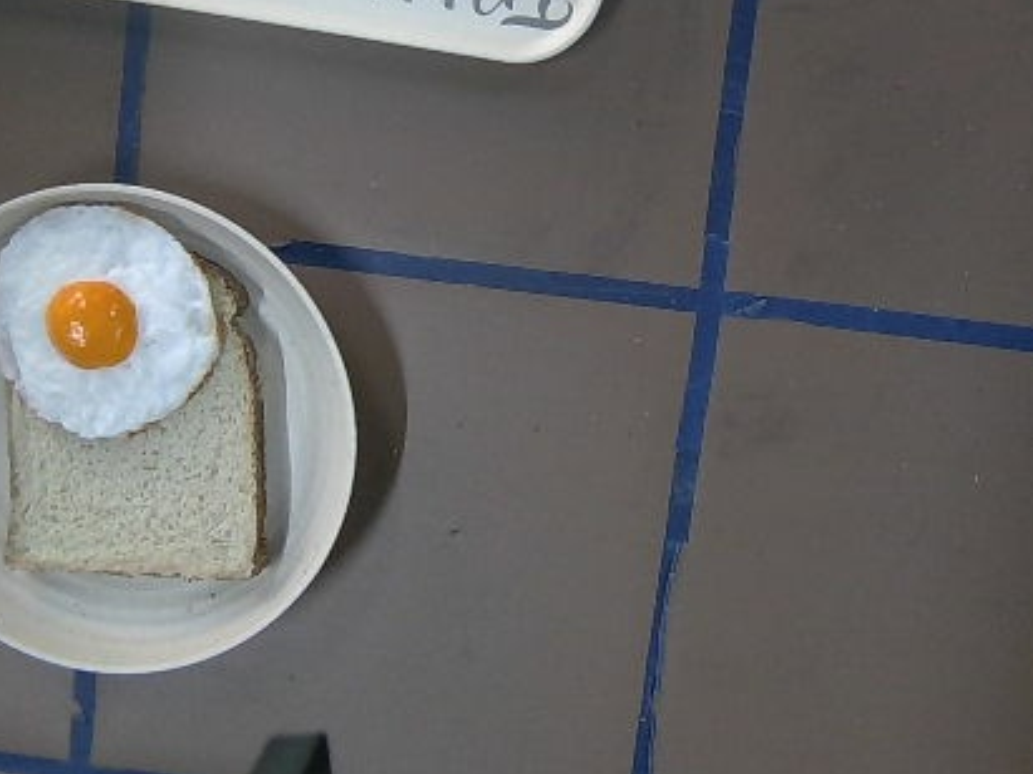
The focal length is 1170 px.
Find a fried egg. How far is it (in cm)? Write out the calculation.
Pixel: (104, 332)
Edges: (47, 211), (152, 420)
Span in pixels = sqrt((152 - 47)^2 + (420 - 211)^2) = 234 px
True span ≈ 9.3 cm
Depth = focal length * true span / span in pixels = 1170 * 9.3 / 234 = 46.5 cm
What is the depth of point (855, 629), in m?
0.491
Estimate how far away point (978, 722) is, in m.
0.493
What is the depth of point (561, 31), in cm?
46.4
